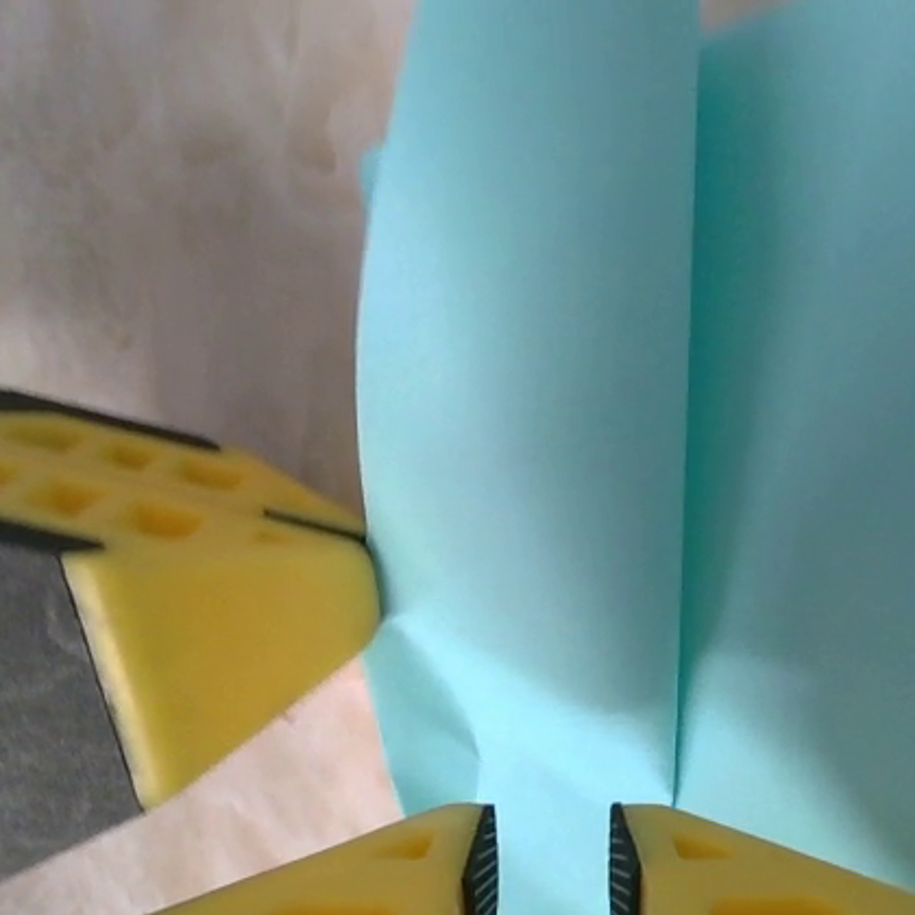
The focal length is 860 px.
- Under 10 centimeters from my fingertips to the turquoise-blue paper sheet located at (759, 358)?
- yes
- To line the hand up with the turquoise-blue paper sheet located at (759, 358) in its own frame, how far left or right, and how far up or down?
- right 2.3 centimeters, up 4.7 centimeters
